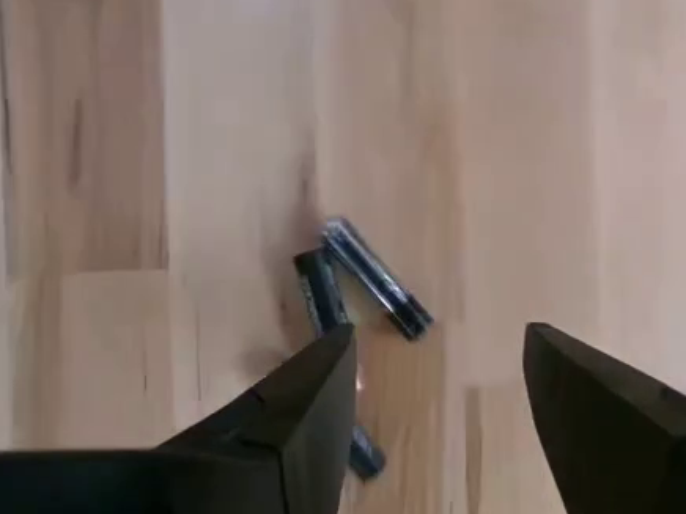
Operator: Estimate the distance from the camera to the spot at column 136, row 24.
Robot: approx. 16 cm
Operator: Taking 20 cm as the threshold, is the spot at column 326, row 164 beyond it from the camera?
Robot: no
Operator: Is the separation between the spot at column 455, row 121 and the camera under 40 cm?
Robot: yes
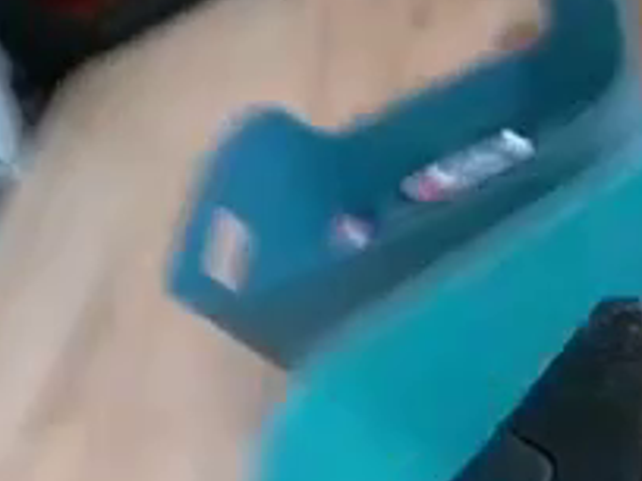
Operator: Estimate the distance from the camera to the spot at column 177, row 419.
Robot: approx. 38 cm
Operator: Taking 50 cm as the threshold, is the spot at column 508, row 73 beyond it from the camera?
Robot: no
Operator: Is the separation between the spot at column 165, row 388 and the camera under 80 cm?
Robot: yes
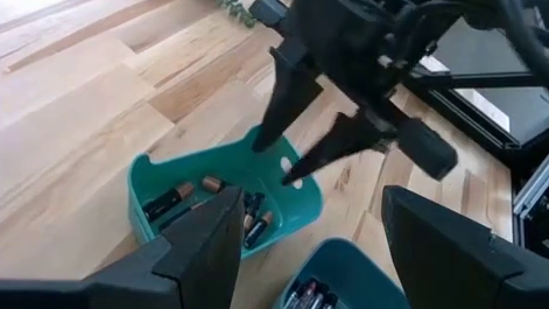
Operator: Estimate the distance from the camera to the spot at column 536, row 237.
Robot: approx. 70 cm
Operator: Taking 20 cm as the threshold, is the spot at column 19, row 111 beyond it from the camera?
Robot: yes
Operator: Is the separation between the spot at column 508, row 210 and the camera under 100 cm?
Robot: yes
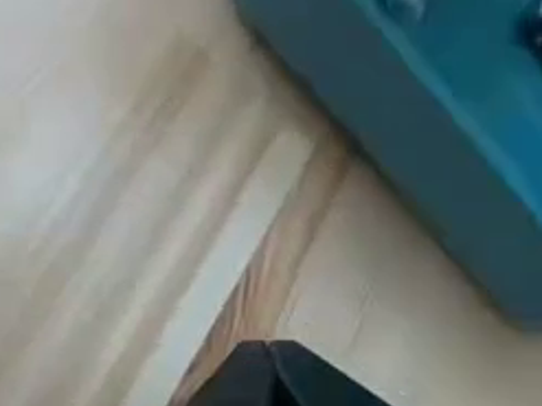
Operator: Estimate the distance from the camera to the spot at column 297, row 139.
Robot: approx. 17 cm
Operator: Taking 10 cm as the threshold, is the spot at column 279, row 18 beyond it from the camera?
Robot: yes
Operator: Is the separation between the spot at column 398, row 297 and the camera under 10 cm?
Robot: no
